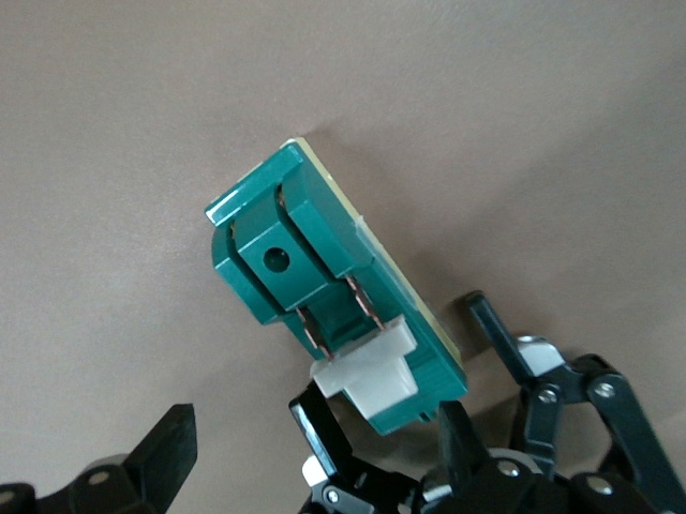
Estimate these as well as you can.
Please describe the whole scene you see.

A teal device with a white moulded part and copper-coloured metal strips sits at an angle against a plain greyish-beige surface. Black jointed gripper parts with metal screws come in from the bottom of the view, and soft shadows fall to the right.

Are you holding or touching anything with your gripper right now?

Black jointed fingers appear to be touching the lower end of a teal device with a white part, though I can't tell if the grip is firm.

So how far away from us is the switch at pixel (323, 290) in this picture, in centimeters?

13.6 cm.

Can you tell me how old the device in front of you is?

No, I can't tell its age.

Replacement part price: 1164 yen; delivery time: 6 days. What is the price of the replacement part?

1164 yen

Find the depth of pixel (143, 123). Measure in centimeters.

17.1 cm.

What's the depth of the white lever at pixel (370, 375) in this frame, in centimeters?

14.7 cm.

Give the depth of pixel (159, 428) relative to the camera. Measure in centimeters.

12.9 cm.

